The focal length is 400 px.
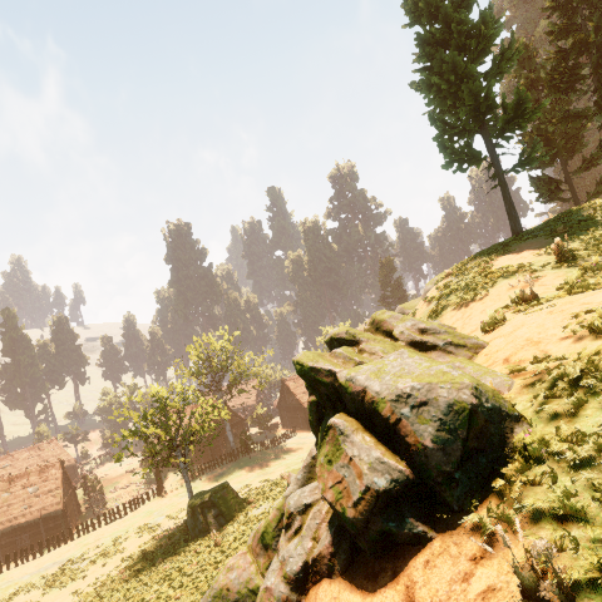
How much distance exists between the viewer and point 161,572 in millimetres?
20170

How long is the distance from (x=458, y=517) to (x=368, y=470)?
3.60 ft

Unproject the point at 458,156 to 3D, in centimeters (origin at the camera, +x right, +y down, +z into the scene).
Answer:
(729, -660, 1951)

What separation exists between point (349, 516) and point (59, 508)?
4828cm

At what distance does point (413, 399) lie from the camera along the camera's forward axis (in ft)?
16.0

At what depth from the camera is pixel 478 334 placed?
10.6 metres

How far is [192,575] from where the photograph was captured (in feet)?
56.3

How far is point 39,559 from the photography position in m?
31.5

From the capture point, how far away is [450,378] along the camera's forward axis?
197 inches

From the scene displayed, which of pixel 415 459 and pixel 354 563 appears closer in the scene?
pixel 415 459

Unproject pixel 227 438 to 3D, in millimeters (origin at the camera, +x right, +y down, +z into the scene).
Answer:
(-10032, 18919, 52917)

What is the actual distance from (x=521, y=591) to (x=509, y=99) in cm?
7152

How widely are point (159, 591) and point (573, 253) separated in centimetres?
2139

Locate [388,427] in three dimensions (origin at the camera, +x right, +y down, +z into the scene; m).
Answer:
(1.11, 1.64, 5.04)

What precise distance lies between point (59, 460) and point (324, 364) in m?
50.5

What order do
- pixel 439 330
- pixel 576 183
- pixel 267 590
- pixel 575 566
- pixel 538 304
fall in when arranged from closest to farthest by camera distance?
1. pixel 575 566
2. pixel 267 590
3. pixel 439 330
4. pixel 538 304
5. pixel 576 183

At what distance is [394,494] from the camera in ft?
15.1

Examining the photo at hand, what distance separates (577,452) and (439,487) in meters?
1.45

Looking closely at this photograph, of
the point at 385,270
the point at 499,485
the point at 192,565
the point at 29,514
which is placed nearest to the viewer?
the point at 499,485

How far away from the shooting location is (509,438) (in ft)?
15.4

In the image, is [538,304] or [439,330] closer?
[439,330]

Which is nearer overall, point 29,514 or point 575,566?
point 575,566

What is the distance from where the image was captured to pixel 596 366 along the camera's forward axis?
194 inches
